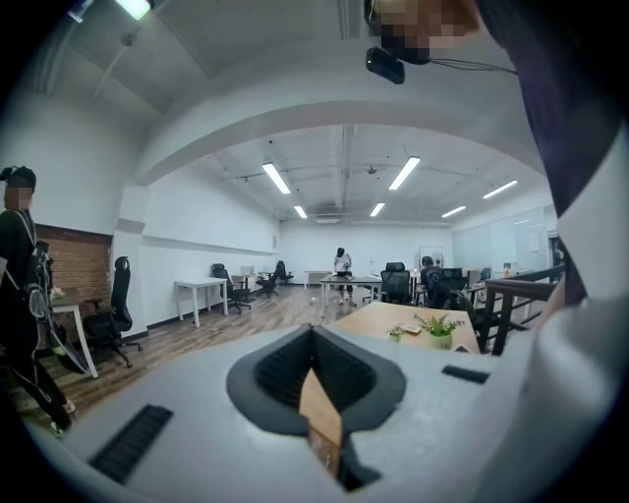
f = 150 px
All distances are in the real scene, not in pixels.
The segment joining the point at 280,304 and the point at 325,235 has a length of 344cm.
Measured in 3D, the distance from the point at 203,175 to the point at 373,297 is 502cm.
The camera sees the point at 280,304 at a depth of 377cm.
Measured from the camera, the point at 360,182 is 426cm away.
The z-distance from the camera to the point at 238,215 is 387cm.
